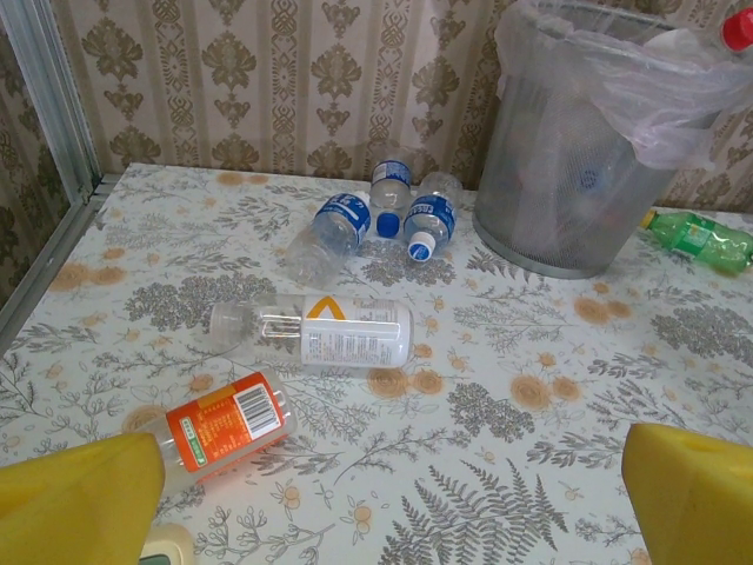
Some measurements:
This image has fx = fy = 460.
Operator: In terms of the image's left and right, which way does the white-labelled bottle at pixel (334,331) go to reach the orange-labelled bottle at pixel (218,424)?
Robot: Left
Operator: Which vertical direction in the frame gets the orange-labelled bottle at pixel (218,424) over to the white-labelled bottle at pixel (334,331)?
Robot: Up
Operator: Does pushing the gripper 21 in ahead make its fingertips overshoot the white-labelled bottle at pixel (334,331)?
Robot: Yes
